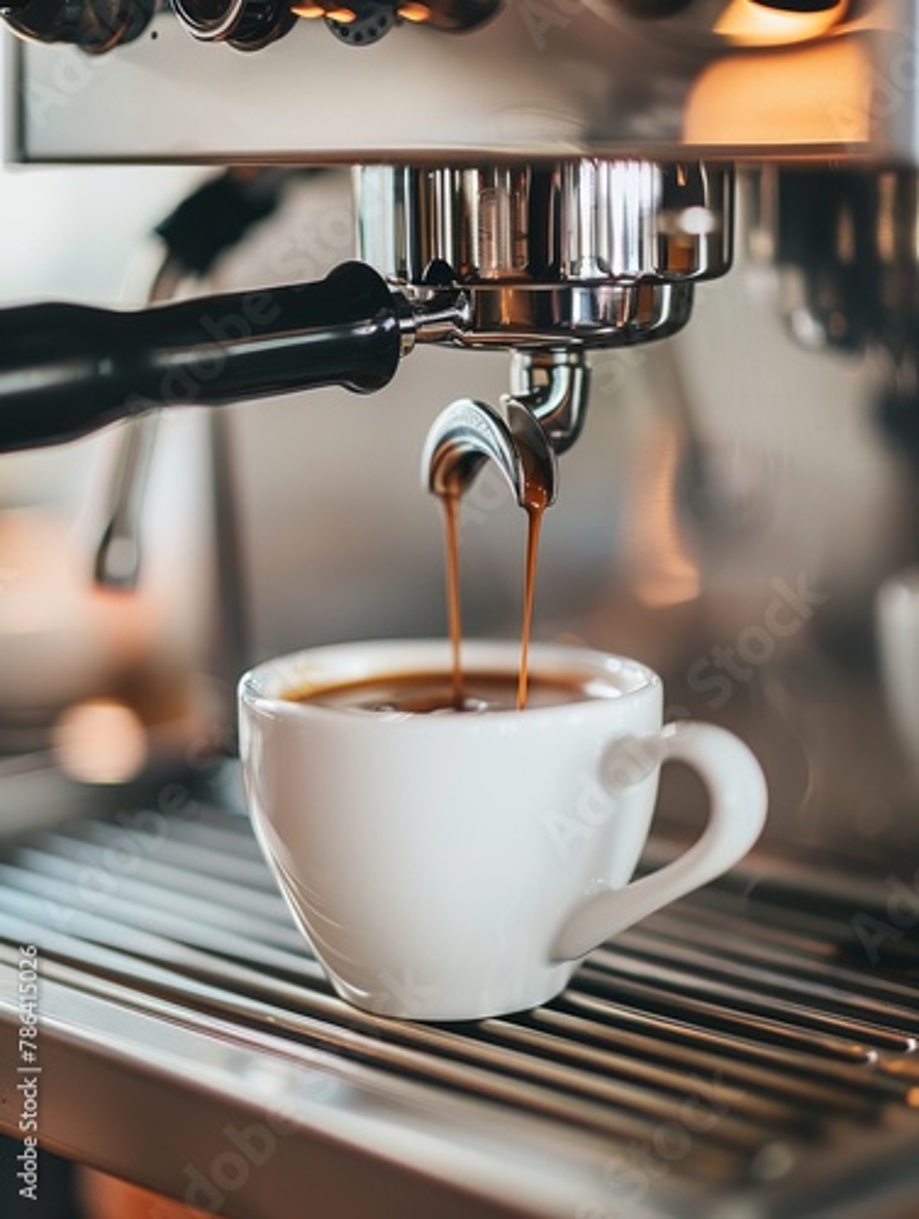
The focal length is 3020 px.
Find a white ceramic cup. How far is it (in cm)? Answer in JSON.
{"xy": [474, 822], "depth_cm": 46.6}
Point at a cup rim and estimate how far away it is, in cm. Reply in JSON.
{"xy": [420, 659], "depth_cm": 52.6}
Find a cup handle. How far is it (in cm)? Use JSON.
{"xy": [703, 854], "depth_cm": 47.4}
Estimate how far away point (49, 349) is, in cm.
40.4
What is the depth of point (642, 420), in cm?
56.3
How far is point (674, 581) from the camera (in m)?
0.564
